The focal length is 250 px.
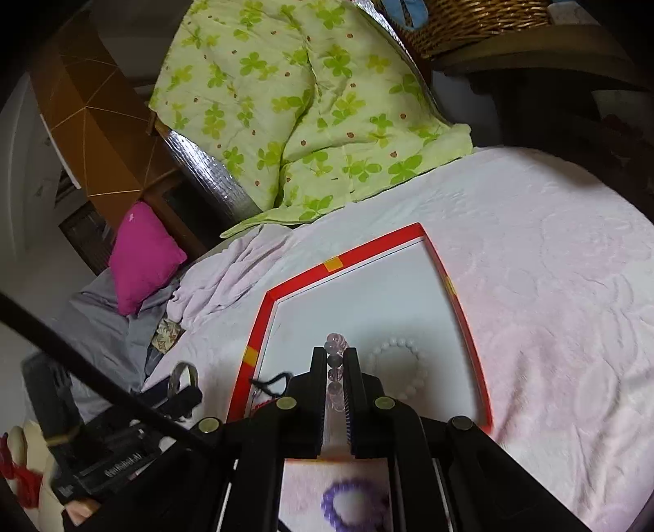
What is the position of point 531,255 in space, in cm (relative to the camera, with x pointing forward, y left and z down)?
(21.3, -22.3, -3.6)

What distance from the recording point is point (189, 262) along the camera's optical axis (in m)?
0.883

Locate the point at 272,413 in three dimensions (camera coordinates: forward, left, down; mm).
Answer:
(72, 19, 40)

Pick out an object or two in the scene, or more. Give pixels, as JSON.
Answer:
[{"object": "pale pink bead bracelet", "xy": [335, 346]}, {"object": "white bead bracelet", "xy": [398, 366]}, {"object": "purple bead bracelet", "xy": [353, 506]}]

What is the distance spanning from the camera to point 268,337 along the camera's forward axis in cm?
36.5

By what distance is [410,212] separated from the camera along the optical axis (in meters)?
0.406

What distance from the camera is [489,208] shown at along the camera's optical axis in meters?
0.302

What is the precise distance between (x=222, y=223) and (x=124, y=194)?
0.506 meters

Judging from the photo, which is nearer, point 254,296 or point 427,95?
point 254,296

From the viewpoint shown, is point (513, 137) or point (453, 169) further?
point (513, 137)

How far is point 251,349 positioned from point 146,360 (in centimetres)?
56.8

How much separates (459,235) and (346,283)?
170 millimetres

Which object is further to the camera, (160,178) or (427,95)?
(160,178)

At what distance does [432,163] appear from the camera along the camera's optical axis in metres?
0.481

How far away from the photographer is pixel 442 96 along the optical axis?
0.624 meters

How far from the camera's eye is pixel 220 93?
2.081 ft

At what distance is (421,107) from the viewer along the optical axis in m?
0.583

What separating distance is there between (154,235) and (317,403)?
95.4cm
